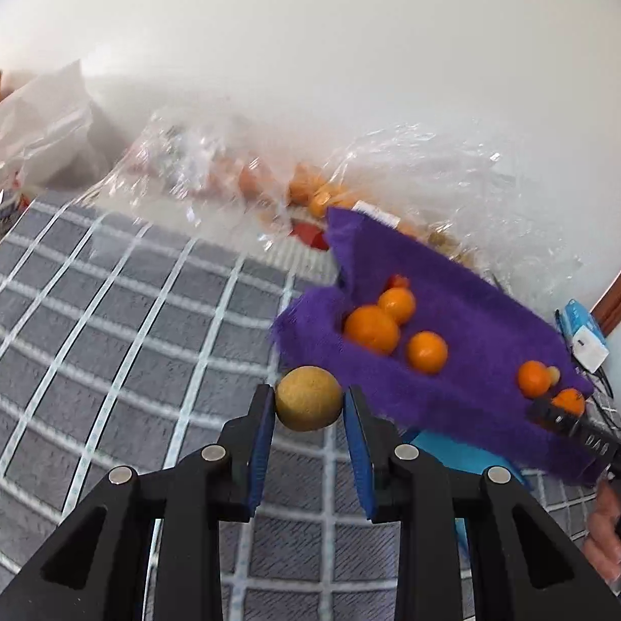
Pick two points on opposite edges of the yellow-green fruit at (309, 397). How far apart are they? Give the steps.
Real span ≈ 2.5 cm
Edge pixels: (309, 366), (309, 430)
Span in the image = 430 - 366 = 64 px
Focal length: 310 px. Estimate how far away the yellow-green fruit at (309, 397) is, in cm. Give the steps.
Distance from the camera = focal length · real span / span in the image = 310 · 2.5 / 64 = 12.1 cm
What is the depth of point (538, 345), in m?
0.34
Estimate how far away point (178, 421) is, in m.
0.15
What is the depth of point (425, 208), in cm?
39.0
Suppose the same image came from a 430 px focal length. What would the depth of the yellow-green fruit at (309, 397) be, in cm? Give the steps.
Distance from the camera = focal length · real span / span in the image = 430 · 2.5 / 64 = 16.8 cm
